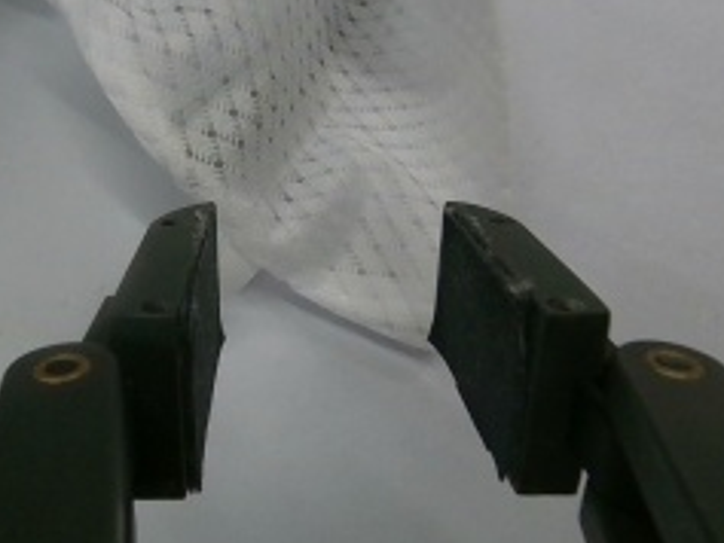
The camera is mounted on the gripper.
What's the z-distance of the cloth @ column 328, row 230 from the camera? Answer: roughly 0.150m
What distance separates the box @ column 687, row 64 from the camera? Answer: I can't find the box in this picture.
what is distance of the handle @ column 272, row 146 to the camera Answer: This image doesn't seem to have a handle in it.
